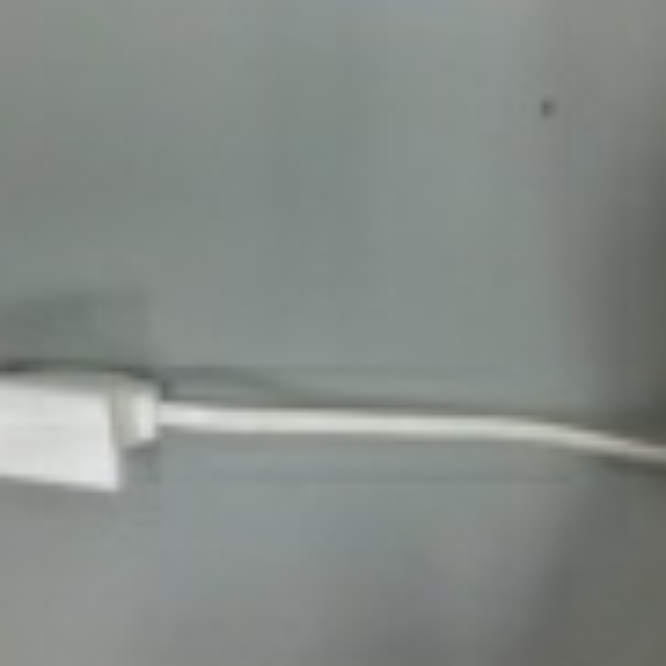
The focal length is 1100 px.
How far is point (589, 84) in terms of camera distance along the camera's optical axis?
1.030 ft

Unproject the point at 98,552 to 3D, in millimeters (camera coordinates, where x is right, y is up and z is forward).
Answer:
(-77, -72, 363)

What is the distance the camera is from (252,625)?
372 mm

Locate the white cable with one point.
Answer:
(457, 428)

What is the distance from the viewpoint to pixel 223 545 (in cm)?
36.2

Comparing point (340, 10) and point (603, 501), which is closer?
point (340, 10)

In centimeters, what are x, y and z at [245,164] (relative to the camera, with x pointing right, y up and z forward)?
(-2.5, 4.9, 32.2)

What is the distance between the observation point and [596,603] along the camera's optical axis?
367 mm

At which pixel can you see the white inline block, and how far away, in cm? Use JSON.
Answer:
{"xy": [47, 428], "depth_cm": 31.9}

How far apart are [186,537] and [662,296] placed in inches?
6.63

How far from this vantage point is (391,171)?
322mm

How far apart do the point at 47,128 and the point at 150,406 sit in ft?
0.28

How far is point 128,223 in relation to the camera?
32.8 centimetres

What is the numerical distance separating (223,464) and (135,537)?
0.04 metres

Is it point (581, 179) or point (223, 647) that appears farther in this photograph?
point (223, 647)

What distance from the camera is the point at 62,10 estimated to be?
0.31m

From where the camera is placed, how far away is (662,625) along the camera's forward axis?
0.37m

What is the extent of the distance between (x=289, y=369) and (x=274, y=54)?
0.303 ft
